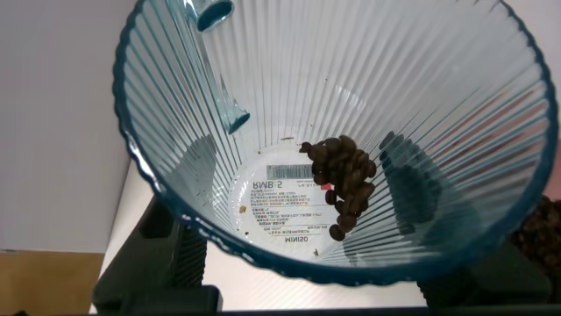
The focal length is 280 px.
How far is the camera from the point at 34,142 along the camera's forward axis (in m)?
0.27

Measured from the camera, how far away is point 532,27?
29.6cm

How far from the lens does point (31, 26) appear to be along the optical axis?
26.9 cm

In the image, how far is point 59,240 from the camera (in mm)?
285

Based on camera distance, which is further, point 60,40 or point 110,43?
point 110,43

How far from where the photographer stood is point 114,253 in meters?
0.33

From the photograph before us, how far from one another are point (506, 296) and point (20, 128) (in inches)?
13.72

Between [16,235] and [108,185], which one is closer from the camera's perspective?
[16,235]

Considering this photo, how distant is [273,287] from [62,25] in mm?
349

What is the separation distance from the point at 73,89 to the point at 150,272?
0.32 metres

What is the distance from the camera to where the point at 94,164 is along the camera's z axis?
32.5 centimetres

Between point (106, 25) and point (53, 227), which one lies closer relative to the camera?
point (53, 227)

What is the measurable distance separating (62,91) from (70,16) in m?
0.09

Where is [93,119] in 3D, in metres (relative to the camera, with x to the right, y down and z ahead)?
(-0.211, -0.043, 0.326)

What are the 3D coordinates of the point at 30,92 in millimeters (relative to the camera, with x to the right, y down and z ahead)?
(-232, -61, 265)

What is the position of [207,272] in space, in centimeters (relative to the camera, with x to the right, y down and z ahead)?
(-7.1, 12.2, 29.8)

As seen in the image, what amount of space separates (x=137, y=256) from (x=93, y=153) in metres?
0.31

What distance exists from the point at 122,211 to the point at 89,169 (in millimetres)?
65

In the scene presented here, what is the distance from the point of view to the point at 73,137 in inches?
11.90

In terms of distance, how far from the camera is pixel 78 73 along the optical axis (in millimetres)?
311

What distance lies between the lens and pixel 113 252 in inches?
13.18
